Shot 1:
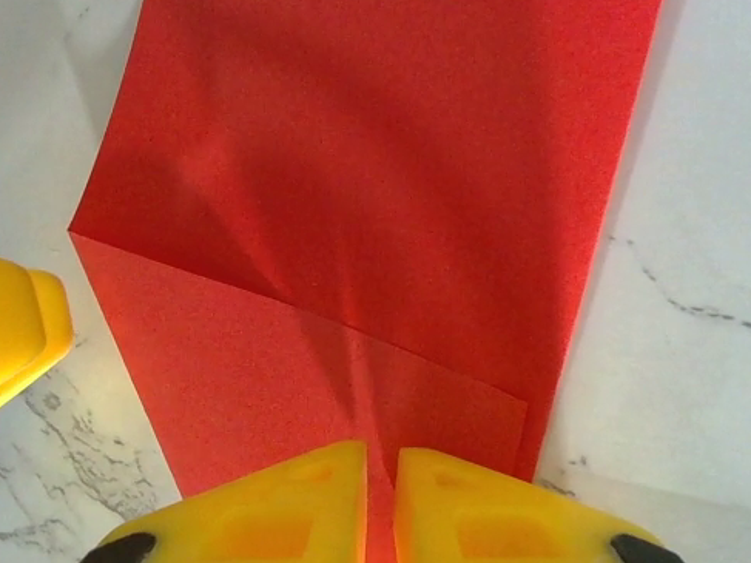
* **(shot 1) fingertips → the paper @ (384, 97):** 6 cm
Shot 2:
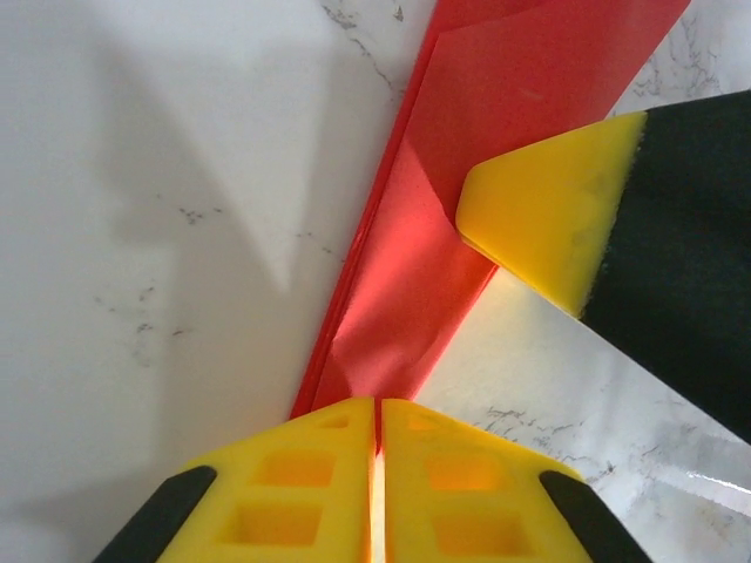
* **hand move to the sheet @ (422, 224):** right by 1 cm, up by 3 cm and forward by 2 cm
